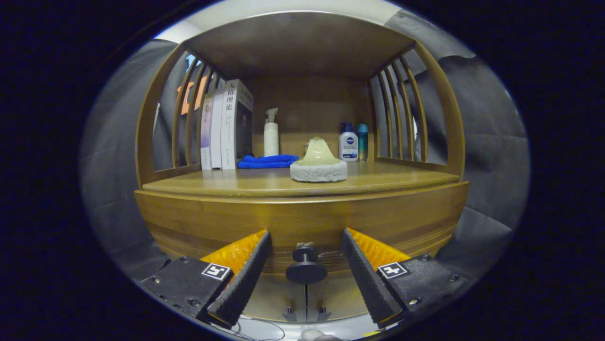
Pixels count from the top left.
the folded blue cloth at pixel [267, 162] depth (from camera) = 35 cm.
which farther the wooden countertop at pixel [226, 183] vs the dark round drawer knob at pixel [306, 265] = The wooden countertop.
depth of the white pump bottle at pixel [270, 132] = 43 cm.
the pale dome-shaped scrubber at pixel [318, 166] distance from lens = 17 cm.
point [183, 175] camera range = 25 cm.
